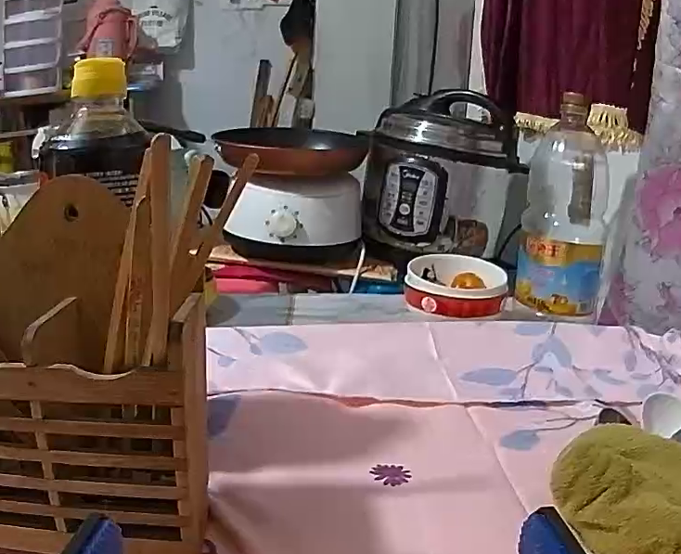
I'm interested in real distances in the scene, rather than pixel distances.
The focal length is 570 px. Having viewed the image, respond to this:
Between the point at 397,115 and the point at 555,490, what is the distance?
0.763 m

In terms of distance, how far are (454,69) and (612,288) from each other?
1745 mm

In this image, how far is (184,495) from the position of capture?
247 millimetres

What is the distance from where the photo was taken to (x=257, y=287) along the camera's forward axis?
2.766ft

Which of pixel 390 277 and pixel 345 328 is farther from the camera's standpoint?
pixel 390 277

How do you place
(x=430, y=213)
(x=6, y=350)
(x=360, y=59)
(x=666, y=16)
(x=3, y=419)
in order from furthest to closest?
(x=360, y=59), (x=430, y=213), (x=666, y=16), (x=6, y=350), (x=3, y=419)

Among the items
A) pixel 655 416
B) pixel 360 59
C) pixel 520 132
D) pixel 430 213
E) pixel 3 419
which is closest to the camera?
pixel 3 419

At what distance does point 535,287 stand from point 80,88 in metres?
0.544

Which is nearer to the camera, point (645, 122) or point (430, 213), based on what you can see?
point (645, 122)

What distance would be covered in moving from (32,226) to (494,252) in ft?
2.536

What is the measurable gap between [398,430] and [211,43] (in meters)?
2.192

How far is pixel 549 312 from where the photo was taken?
0.652m

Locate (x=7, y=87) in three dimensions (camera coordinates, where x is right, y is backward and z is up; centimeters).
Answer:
(-122.8, -181.1, 76.2)

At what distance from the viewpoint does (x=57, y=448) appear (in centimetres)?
24.0

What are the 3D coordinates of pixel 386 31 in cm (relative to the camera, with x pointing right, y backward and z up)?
(18.3, -210.0, 97.4)

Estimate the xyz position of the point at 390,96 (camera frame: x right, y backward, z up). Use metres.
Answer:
(0.198, -2.196, 0.722)

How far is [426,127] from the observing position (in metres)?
0.873

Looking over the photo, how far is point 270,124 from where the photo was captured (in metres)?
2.318

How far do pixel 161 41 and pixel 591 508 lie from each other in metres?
2.269

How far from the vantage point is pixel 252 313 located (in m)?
0.704

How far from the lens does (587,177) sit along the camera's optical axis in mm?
648

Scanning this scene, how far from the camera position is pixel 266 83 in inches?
90.53

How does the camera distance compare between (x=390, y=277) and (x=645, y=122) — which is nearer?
(x=645, y=122)
